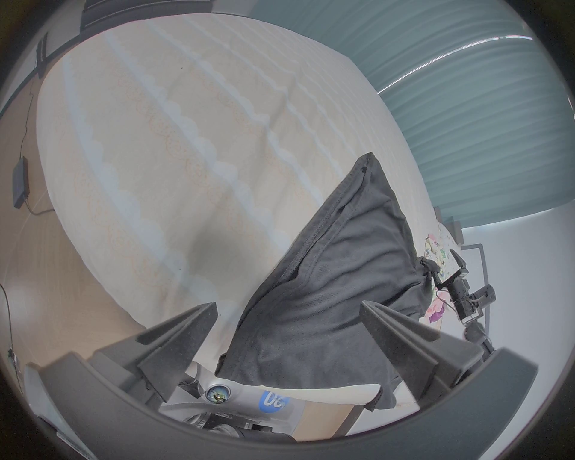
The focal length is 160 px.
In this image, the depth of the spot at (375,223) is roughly 23.2 centimetres.
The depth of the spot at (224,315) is 10.7 centimetres.
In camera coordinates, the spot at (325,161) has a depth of 20.8 centimetres.
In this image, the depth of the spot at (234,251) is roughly 12.0 centimetres.
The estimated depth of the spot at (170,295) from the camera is 9.0 centimetres.
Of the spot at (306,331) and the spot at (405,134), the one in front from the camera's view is the spot at (306,331).
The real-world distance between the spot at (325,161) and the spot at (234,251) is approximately 17.5 centimetres.
